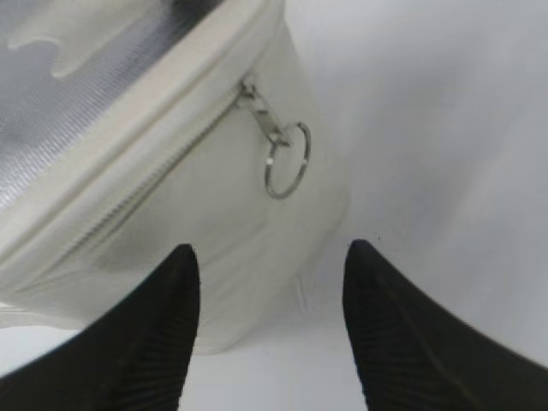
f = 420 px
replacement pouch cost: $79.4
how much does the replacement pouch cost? it costs $79.4.
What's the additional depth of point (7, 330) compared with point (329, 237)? ~64 mm
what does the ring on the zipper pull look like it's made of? it looks like it's made of metal.
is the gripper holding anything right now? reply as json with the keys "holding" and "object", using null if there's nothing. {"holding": false, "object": null}
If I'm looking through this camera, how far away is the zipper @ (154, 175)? ~116 mm
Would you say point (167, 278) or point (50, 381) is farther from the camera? point (167, 278)
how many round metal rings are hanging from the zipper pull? there's one ring on it.
